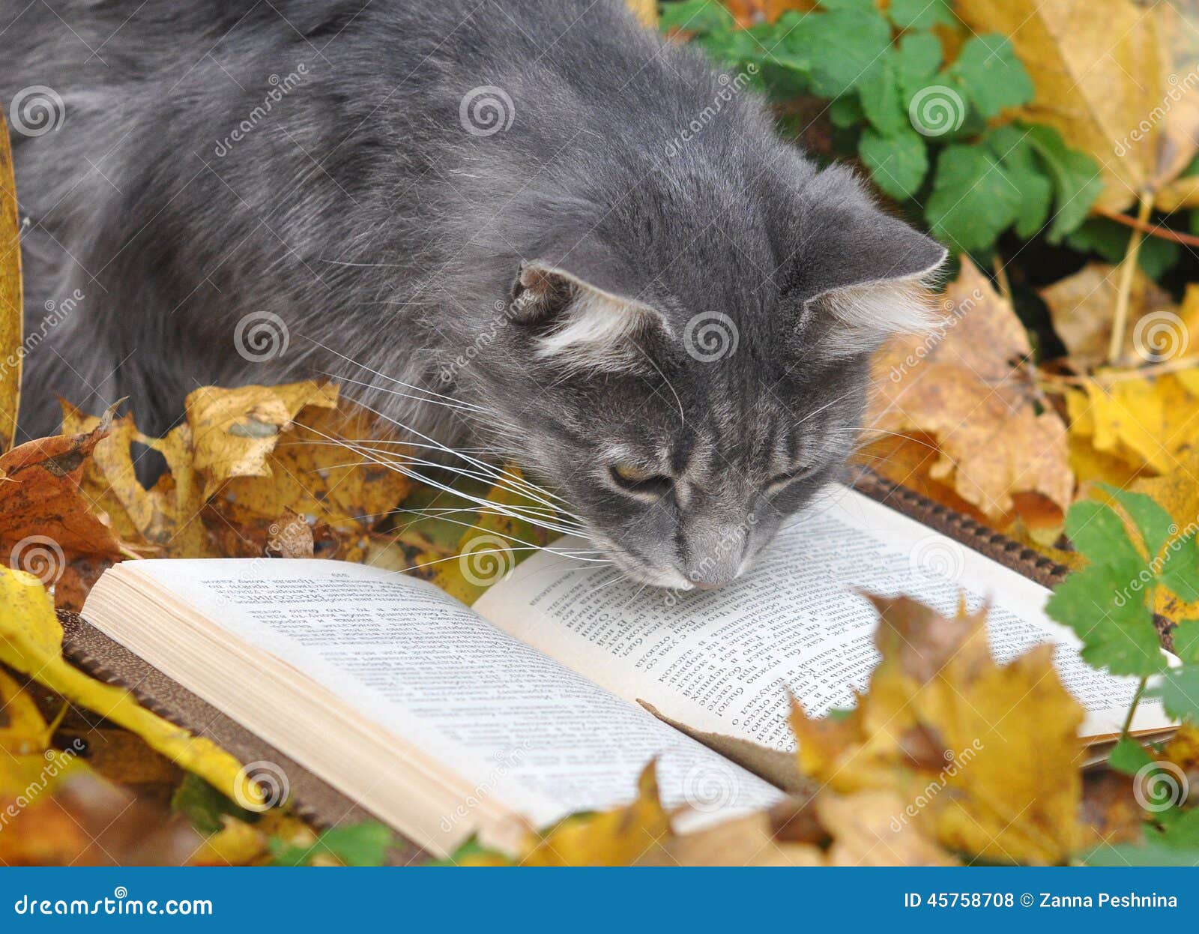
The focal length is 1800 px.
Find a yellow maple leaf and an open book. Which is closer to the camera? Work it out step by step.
Yellow maple leaf: pixel (959, 739), depth ~ 42.1 cm
Open book: pixel (563, 663), depth ~ 48.9 cm
Depths: 42.1 < 48.9
Closer: yellow maple leaf
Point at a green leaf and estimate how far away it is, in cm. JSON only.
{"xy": [1108, 595], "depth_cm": 43.9}
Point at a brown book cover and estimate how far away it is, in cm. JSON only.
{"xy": [333, 801], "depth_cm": 41.4}
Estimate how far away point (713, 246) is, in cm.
48.6
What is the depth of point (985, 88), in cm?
64.3
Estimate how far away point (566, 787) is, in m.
0.406
